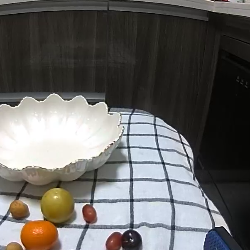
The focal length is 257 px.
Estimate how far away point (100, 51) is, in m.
0.854
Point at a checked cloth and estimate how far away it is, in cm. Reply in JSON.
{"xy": [137, 198], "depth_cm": 39.0}
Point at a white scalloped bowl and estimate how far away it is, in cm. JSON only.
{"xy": [46, 136], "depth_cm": 55.1}
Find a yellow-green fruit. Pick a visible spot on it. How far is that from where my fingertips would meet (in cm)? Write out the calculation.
Where the fingertips would meet: pixel (101, 223), depth ≈ 12.9 cm
Yellow-green fruit: pixel (57, 205), depth ≈ 33.0 cm
Forward = object depth − fingertip depth = 33.0 − 12.9 = 20.1 cm
Right of the fingertips ≈ -5.6 cm
Down from the fingertips ≈ 3.3 cm
Straight-line distance = √(forward² + right² + down²) = √(20.1² + (-5.6)² + 3.3²) = 21.1 cm
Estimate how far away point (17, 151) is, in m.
0.497
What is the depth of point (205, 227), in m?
0.327
